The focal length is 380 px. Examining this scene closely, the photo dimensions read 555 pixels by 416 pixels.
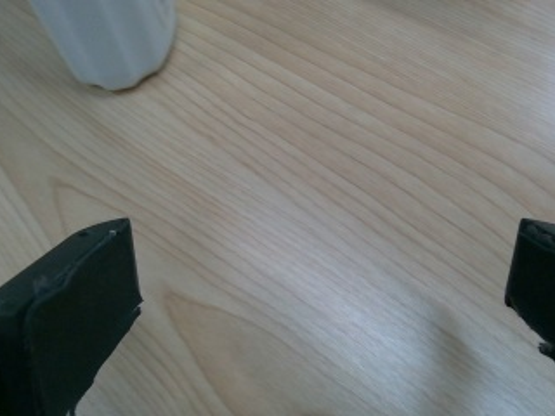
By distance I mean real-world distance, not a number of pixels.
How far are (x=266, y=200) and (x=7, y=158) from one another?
11.6 centimetres

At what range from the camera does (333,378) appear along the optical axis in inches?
4.34

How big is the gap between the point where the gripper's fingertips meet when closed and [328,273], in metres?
0.02

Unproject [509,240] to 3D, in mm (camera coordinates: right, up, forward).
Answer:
(81, -11, 128)

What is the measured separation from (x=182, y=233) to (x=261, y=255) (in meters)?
0.03

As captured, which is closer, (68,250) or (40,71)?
(68,250)

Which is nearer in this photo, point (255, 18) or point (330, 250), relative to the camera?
point (330, 250)

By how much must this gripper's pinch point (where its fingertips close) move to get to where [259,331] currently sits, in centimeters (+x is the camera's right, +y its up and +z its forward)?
(-1.7, -3.3, 0.7)

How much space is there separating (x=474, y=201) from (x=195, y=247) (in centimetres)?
10.3

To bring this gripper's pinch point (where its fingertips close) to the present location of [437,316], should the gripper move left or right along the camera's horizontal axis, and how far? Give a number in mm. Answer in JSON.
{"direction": "right", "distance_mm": 39}

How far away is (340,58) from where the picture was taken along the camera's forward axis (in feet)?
0.60

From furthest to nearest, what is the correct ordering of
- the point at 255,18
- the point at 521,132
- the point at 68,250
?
1. the point at 255,18
2. the point at 521,132
3. the point at 68,250

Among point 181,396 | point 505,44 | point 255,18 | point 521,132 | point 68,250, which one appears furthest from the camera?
point 255,18

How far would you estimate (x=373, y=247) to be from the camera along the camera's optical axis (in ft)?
0.43

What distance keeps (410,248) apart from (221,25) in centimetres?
15.5

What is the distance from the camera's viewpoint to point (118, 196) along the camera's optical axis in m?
0.15

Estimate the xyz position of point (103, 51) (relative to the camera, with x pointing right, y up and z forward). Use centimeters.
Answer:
(-7.5, 6.8, 16.4)

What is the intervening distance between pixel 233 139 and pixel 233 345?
84 mm

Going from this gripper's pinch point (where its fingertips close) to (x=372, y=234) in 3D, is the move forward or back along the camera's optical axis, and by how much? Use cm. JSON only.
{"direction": "forward", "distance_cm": 2.1}

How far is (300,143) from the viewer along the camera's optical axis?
0.16 meters

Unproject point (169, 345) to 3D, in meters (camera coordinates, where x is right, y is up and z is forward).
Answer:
(-0.034, -0.043, 0.119)

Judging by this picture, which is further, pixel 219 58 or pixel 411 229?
pixel 219 58

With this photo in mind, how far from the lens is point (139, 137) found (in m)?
0.17

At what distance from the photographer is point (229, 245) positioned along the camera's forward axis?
13.5 cm

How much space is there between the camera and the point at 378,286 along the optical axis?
0.405ft

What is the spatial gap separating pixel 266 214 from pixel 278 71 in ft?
0.26

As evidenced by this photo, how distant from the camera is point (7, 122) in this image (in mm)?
178
